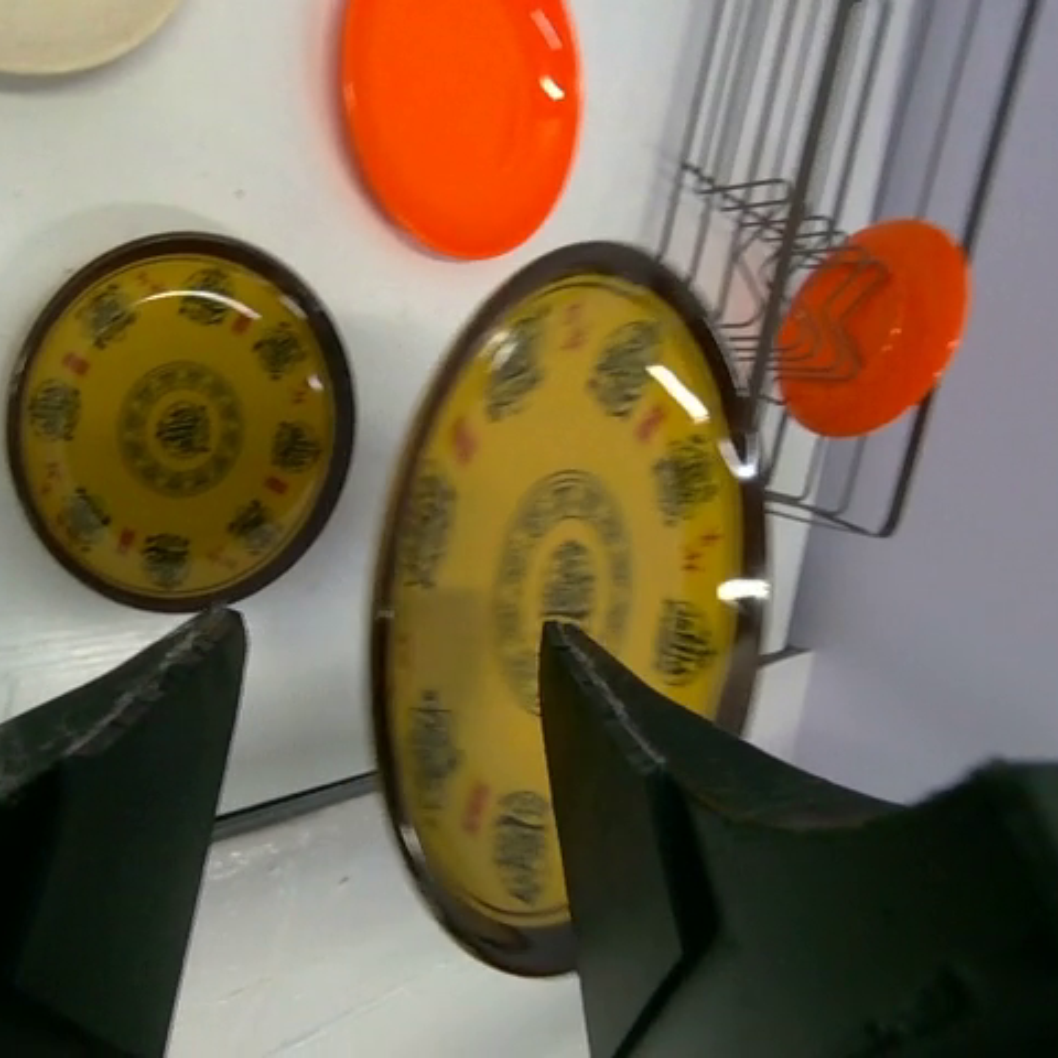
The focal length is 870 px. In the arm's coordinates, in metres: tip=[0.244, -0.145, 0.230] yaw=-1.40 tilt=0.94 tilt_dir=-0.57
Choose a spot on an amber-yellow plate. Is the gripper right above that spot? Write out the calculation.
Amber-yellow plate: at (184, 384)
Going straight down, the gripper lands at: (385, 633)
Offset right in the picture: about 0.074 m, after correcting for the viewing angle (in raw pixels, the point is left of the landing spot)
Offset up in the picture: about 0.027 m
Picture right, in the arm's axes = (cos(yaw), sin(yaw)) = (cos(-1.40), sin(-1.40)) = (0.170, -0.985)
Picture up, in the arm's axes = (-sin(yaw), cos(yaw)) = (0.985, 0.170)
Move = offset right * picture right + offset up * picture up = 0.074 * (0.170, -0.985) + 0.027 * (0.985, 0.170) = (0.039, -0.068) m
Target = tip + move = (0.244, -0.145) + (0.039, -0.068) = (0.283, -0.213) m
Distance to move = sqrt(0.039^2 + (-0.068)^2) = 0.078 m
Lined up (within 0.02 m)? 0.078 >= 0.02, so no
